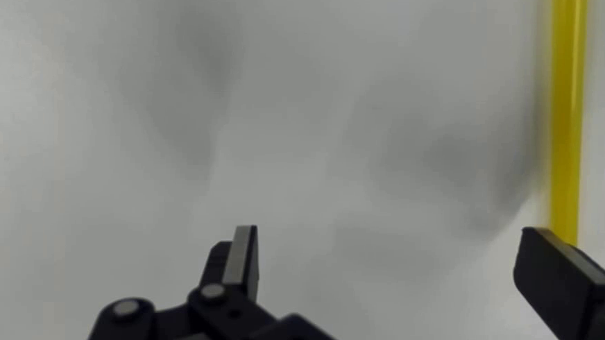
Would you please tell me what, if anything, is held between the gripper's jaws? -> Nothing is held between the jaws, which are open.
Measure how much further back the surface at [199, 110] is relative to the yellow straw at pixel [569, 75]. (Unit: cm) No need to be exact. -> approximately 4 centimeters
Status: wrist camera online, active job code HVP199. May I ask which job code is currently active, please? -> The active job code is HVP199.
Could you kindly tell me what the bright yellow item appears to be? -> It appears to be a straw, or a similar long, thin, straight stick.
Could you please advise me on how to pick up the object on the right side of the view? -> Line the jaws up across its narrow width and close them gently so that it isn't crushed or bent.
